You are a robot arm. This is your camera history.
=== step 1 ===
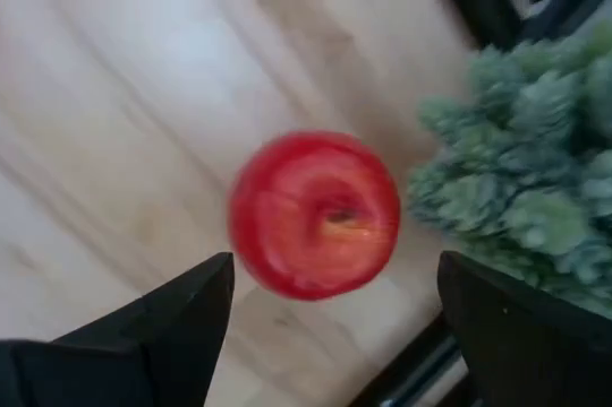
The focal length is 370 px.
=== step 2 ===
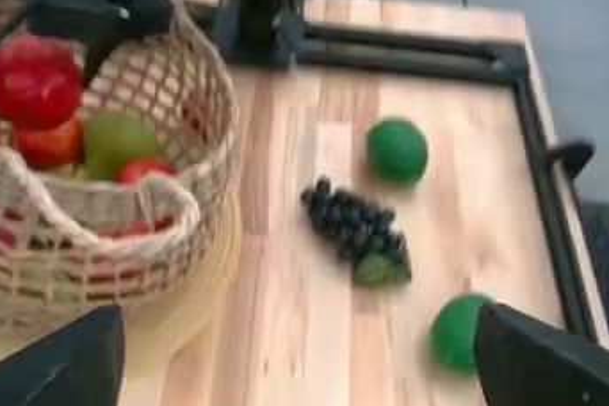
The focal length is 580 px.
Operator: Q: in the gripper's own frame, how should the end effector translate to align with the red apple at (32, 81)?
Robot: The sideways and vertical offset from the gripper's axis to the red apple at (32, 81) is 18.7 cm to the left and 0.5 cm up.
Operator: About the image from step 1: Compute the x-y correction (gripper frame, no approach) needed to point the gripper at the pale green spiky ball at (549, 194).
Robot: The gripper is lined up with the pale green spiky ball at (549, 194) once it moves 7.2 cm to the right and 1.6 cm up.
